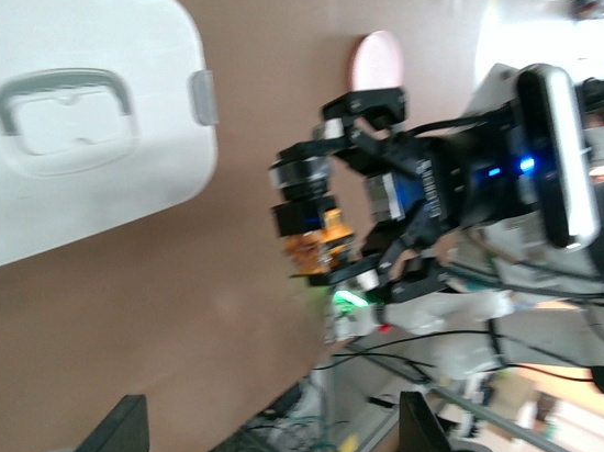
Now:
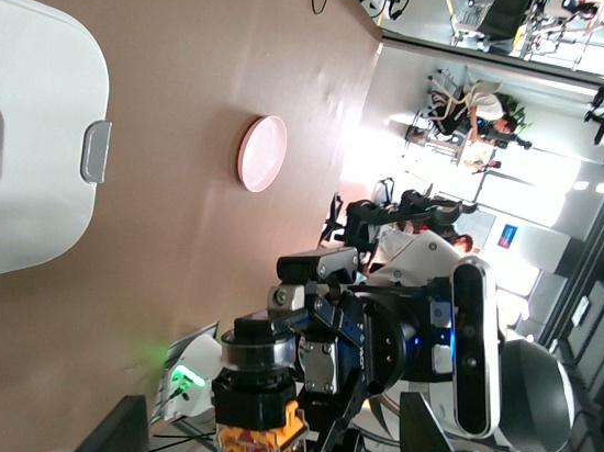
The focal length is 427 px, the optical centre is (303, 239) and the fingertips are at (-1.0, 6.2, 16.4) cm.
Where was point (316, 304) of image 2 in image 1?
[353, 134]
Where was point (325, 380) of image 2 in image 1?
[385, 208]
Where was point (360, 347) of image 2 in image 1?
[423, 179]
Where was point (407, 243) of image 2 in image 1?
[483, 82]
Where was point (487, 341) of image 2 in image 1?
[562, 147]
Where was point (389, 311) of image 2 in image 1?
[457, 146]
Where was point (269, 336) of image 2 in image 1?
[301, 155]
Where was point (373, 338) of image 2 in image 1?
[443, 173]
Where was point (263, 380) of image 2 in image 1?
[303, 191]
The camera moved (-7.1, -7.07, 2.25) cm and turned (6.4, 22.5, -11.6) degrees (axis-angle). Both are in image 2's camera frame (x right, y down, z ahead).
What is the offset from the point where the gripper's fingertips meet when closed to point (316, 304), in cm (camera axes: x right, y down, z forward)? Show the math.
Same point in image 1: (353, 134)
Lens distortion: small
Without the rotation = (353, 134) rotated by (-6.4, -22.5, 11.6) degrees = (200, 177)
Parallax in y = 177 - 304 = -127 px
Pixels from centre = 177 - 239 = -62 px
Depth = (focal length * move down - pixels from centre * move ahead) / parallax = (427 * (-7.07) - (-62) * 2.25) / (-127) = (-3018.89 - (-139.5)) / (-127) = -2879.39 / (-127) = 22.7 cm
Right of the camera = (x - centre x) * depth / focal length = (316 - 303) * 22.7 / 427 = 0.7 cm
Down from the camera = (y - centre y) * depth / focal length = (304 - 239) * 22.7 / 427 = 3.5 cm
From the fingertips = (right, down, depth) - fingertips = (0.7, 3.5, 22.7) - (-1.0, 6.2, 16.4) = (1.7, -2.7, 6.3) cm
Is that point where the fingertips would close? no
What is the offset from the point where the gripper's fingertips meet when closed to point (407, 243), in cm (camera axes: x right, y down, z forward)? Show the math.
Same point in image 1: (483, 82)
Lens distortion: small
Without the rotation = (483, 82) rotated by (-6.4, -22.5, 11.6) degrees = (324, 164)
Parallax in x = 324 - 407 = -83 px
Pixels from centre = 324 - 303 = 21 px
Depth = (focal length * move right - pixels from centre * move ahead) / parallax = (427 * (-7.1) - 21 * 2.25) / (-83) = (-3031.7 - 47.25) / (-83) = -3078.95 / (-83) = 37.1 cm
Right of the camera = (x - centre x) * depth / focal length = (407 - 303) * 37.1 / 427 = 9.0 cm
Down from the camera = (y - centre y) * depth / focal length = (243 - 239) * 37.1 / 427 = 0.3 cm
From the fingertips = (right, down, depth) - fingertips = (9.0, 0.3, 37.1) - (-1.0, 6.2, 16.4) = (10.0, -5.9, 20.7) cm
Is that point where the fingertips would close? no
